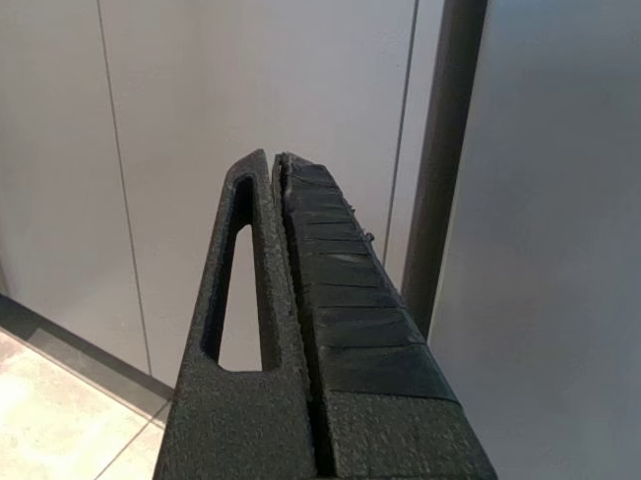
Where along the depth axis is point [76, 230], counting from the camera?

78.3 centimetres.

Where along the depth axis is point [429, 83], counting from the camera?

45.9 centimetres.

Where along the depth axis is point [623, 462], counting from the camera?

46.7 centimetres.

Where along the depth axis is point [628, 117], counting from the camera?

34.4 centimetres.

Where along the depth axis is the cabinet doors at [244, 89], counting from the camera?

54.2 centimetres.

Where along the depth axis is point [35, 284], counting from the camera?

90.3 centimetres.

